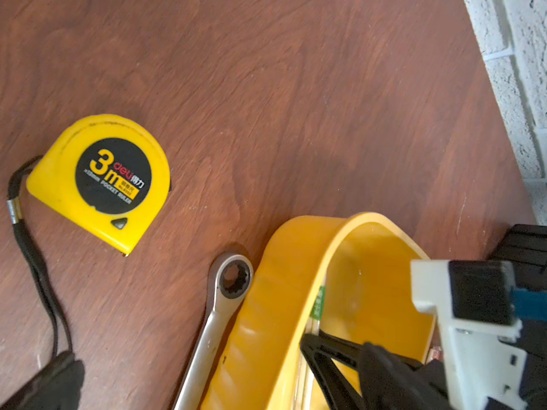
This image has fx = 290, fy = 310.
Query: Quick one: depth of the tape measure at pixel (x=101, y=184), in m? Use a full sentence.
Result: The tape measure at pixel (x=101, y=184) appears at a camera distance of 0.126 m.
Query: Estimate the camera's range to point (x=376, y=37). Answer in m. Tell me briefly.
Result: The depth of point (x=376, y=37) is 0.292 m.
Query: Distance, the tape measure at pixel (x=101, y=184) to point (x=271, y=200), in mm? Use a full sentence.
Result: Going straight from the tape measure at pixel (x=101, y=184) to point (x=271, y=200) covers 130 mm.
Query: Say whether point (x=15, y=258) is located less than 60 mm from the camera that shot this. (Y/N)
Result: N
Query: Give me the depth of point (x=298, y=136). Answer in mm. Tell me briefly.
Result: Point (x=298, y=136) sits 241 mm from the camera.
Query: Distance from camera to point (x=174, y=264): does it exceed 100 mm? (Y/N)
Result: Y
